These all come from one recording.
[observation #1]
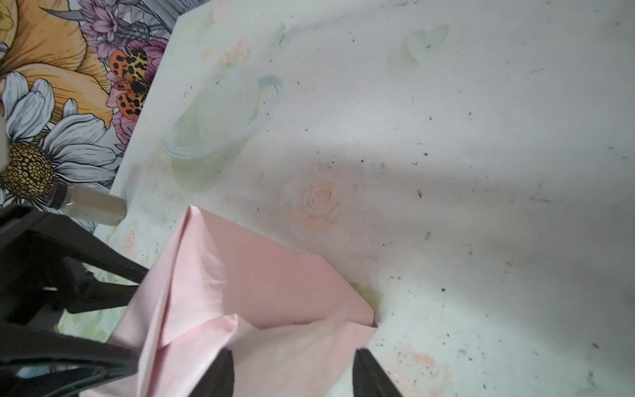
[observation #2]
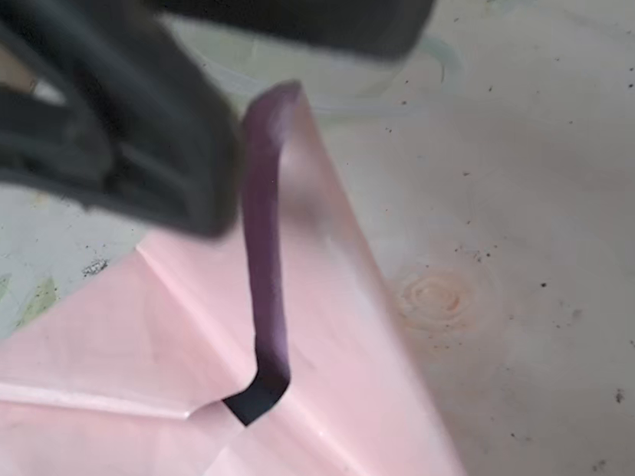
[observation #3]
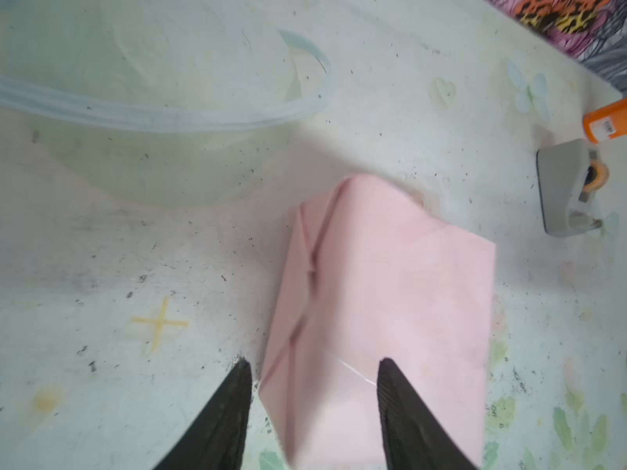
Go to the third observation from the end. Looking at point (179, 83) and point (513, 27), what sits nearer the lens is point (513, 27).
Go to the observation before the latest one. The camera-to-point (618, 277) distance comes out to 264 millimeters.
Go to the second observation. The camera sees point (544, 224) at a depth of 289 millimeters.
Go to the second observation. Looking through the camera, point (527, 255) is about 280 millimeters away.
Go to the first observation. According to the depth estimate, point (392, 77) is 253 millimeters from the camera.
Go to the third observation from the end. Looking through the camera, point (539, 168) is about 178 millimeters away.
